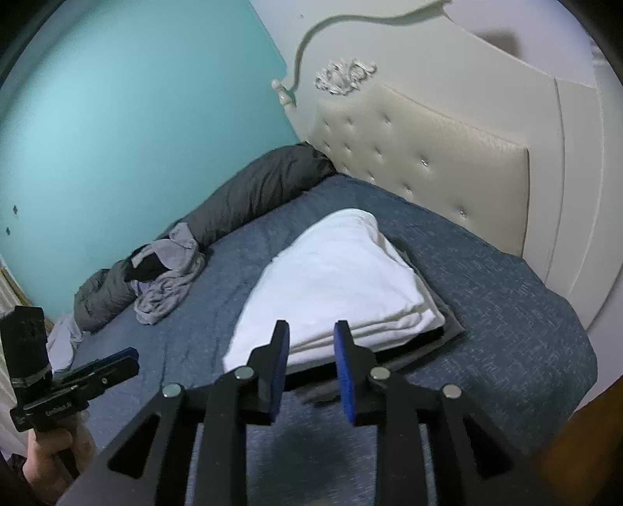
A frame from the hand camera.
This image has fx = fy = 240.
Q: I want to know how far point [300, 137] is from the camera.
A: The distance between the lens and point [300, 137] is 136.3 cm.
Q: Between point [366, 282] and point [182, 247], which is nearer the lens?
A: In this photo, of point [182, 247] and point [366, 282], the one closer to the camera is point [366, 282].
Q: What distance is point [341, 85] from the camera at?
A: The depth of point [341, 85] is 58.4 cm.
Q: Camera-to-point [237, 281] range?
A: The estimated depth of point [237, 281] from the camera is 79.3 cm.
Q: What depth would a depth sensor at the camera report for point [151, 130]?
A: The distance between the lens and point [151, 130] is 106.0 cm.
